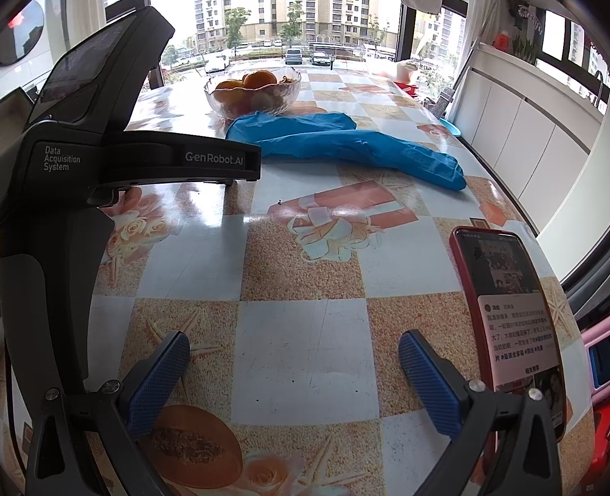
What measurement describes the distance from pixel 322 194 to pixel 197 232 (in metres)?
0.091

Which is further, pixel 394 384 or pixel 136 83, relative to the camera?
pixel 394 384

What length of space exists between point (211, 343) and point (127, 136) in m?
0.099

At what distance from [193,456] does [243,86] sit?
0.319m

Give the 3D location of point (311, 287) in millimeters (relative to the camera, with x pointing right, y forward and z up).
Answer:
(3, 130, -21)

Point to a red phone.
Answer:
(509, 310)

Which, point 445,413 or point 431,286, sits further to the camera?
point 431,286

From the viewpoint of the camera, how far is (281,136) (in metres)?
0.211

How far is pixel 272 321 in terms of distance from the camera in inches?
4.62

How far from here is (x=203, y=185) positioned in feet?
0.606

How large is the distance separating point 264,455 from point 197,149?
0.440 feet

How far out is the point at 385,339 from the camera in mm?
113

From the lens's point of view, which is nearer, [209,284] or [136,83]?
[136,83]

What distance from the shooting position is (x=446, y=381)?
0.067 metres

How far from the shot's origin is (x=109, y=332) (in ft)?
0.342

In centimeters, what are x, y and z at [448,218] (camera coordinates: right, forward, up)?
(11.2, 17.1, 2.5)

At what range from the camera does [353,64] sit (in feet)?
9.551

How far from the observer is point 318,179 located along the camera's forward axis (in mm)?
190
